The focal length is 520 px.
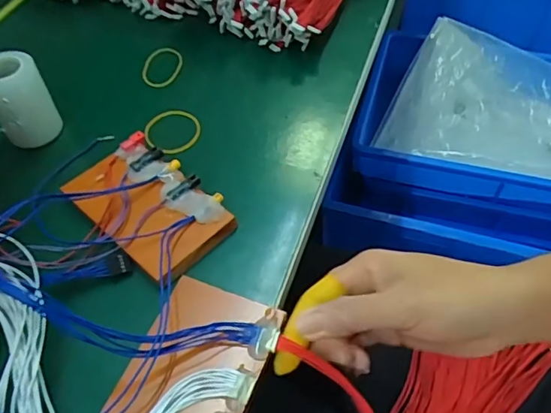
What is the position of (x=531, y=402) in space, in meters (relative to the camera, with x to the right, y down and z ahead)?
(0.207, 0.159, 0.419)

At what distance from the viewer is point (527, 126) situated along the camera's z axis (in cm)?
79.9

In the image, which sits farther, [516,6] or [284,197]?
[516,6]

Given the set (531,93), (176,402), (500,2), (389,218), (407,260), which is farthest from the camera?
(500,2)

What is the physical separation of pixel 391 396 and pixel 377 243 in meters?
0.312

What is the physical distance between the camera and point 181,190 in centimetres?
37.4

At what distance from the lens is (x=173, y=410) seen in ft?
0.939

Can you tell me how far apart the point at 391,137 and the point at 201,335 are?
0.590 meters

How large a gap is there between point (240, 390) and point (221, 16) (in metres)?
0.367

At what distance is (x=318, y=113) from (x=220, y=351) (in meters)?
0.221

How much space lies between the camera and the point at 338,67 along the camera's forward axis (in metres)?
0.483

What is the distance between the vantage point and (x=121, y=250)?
0.353m

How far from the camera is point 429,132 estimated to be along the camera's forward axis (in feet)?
2.632

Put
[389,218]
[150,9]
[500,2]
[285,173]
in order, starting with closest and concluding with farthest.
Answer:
1. [285,173]
2. [150,9]
3. [389,218]
4. [500,2]

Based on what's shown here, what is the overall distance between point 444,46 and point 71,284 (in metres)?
0.686

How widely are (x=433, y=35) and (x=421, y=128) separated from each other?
0.161 metres

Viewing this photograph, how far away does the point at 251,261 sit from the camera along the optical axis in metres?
0.355

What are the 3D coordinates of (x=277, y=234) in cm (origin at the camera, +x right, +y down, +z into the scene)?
(0.1, 2.0, 37.0)

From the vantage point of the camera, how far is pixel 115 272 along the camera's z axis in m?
0.348

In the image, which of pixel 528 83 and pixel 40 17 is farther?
pixel 528 83

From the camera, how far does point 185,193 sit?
374mm

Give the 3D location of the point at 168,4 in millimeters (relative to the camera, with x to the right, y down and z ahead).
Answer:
(-113, -213, 545)

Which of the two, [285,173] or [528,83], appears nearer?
[285,173]
